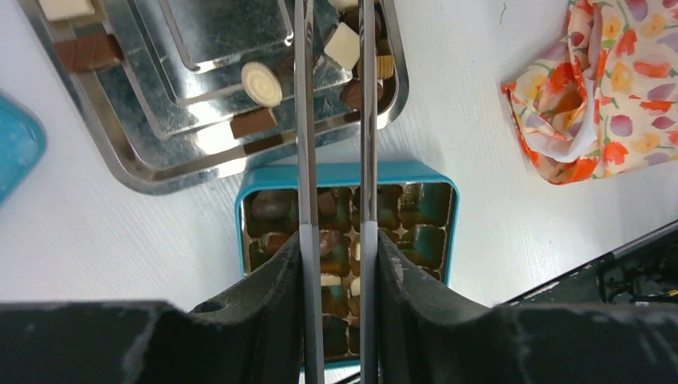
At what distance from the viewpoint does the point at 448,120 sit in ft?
1.08

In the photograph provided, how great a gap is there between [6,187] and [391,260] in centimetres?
32.8

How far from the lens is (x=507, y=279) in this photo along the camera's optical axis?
40.3 cm

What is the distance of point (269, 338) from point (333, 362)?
0.29 m

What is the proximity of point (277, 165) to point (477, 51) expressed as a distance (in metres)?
0.21

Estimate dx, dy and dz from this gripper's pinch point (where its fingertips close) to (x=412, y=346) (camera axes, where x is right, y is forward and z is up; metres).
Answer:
(0.014, -0.089, -0.008)

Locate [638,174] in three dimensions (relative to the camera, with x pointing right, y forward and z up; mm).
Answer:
(335, 390, 21)

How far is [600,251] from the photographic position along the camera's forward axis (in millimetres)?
417

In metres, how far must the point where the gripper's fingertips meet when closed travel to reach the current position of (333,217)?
0.15

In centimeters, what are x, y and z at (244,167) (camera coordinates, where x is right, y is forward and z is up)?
(-8.7, 29.9, 2.2)

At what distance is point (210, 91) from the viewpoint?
0.28 meters

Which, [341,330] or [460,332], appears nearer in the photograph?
[460,332]

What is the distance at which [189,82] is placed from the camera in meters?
0.28

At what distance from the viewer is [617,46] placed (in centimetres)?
31.1

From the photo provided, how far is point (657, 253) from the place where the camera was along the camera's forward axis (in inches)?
16.63

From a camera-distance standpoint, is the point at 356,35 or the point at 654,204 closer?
the point at 356,35

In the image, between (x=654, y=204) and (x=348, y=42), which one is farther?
(x=654, y=204)

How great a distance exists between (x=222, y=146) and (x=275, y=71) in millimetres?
77

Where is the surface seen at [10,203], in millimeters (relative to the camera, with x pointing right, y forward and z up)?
(-273, 280, -8)

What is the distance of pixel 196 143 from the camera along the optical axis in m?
0.29

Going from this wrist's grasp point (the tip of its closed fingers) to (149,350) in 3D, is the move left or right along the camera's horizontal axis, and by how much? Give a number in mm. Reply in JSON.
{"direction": "left", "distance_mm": 16}

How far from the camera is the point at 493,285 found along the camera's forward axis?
0.40m

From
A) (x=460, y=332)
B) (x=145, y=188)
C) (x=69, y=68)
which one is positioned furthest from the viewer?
(x=145, y=188)

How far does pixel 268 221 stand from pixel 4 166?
20.6cm

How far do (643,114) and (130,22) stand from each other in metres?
0.47

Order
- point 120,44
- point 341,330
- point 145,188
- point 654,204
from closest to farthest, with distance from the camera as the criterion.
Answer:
1. point 120,44
2. point 145,188
3. point 341,330
4. point 654,204

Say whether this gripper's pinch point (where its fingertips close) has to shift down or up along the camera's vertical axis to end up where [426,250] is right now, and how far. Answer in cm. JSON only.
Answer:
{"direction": "down", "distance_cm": 3.6}
